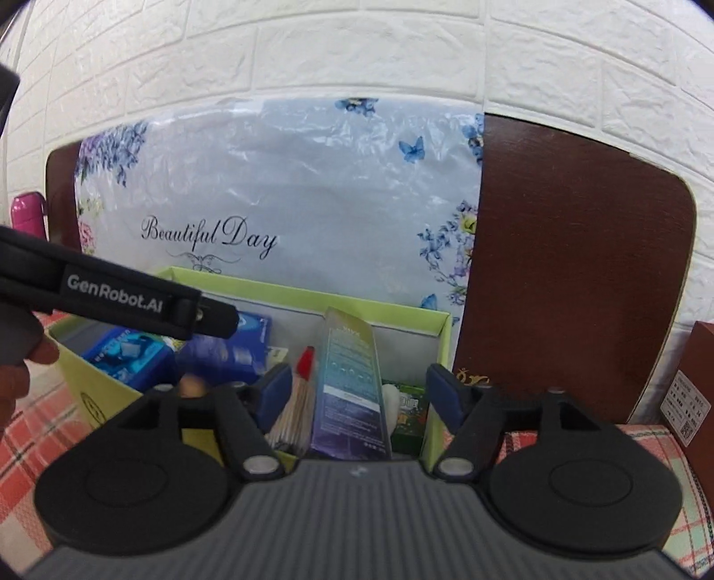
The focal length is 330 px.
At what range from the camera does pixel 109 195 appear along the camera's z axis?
298mm

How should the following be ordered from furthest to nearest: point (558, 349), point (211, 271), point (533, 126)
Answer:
point (211, 271)
point (558, 349)
point (533, 126)

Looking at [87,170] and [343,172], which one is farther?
[87,170]

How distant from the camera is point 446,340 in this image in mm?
210

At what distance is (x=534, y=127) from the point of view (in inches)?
7.52

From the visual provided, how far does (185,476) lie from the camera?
0.05 metres

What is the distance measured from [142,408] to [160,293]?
42 mm

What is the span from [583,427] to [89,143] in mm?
518

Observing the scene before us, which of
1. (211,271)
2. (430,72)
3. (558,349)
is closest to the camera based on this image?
(430,72)

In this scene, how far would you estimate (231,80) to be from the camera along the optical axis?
0.822 feet

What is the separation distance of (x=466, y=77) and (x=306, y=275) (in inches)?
8.08

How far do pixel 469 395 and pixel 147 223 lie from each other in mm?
340

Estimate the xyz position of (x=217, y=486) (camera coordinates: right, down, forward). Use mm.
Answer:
(-25, 35, 47)

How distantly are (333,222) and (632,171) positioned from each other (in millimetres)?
243

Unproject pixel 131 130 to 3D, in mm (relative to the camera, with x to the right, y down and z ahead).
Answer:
(-246, -173, 268)

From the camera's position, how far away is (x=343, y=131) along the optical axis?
0.734 feet

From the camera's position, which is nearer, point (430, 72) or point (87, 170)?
point (430, 72)

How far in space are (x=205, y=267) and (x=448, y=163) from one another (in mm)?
234

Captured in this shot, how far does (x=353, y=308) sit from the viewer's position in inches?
10.19

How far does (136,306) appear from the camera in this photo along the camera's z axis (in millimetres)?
90

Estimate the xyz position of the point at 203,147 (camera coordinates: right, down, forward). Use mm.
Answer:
(-137, -126, 253)

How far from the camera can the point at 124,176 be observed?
0.932 ft

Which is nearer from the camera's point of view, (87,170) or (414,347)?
(414,347)
